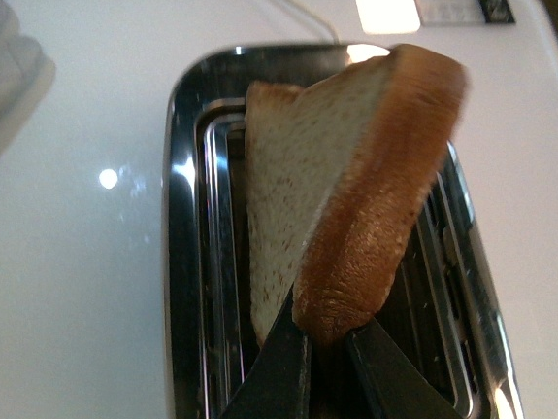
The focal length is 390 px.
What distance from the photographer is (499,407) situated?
165 millimetres

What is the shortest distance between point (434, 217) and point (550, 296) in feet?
0.941

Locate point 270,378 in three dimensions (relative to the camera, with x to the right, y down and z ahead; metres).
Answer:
(-0.001, 0.029, 0.066)

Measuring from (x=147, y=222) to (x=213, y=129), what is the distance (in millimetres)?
202

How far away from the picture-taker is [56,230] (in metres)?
0.362

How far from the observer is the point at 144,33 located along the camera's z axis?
1.452ft

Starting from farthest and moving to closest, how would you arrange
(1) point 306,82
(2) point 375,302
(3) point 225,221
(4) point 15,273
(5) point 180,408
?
(4) point 15,273 > (1) point 306,82 > (3) point 225,221 > (5) point 180,408 > (2) point 375,302

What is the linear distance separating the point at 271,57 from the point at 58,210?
270mm

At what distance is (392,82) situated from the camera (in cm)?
8.1

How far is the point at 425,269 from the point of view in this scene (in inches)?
7.38

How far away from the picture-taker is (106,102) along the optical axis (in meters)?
0.409

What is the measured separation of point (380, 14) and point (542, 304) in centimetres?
38.5

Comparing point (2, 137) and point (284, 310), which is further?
point (2, 137)

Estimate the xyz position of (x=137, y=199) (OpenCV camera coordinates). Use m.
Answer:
(-0.138, -0.010, 0.378)

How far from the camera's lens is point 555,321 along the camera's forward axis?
37.7 centimetres

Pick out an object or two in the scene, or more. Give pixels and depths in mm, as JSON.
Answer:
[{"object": "bread", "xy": [367, 191], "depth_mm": 77}]

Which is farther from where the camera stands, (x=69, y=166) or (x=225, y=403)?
(x=69, y=166)

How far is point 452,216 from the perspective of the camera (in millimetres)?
193
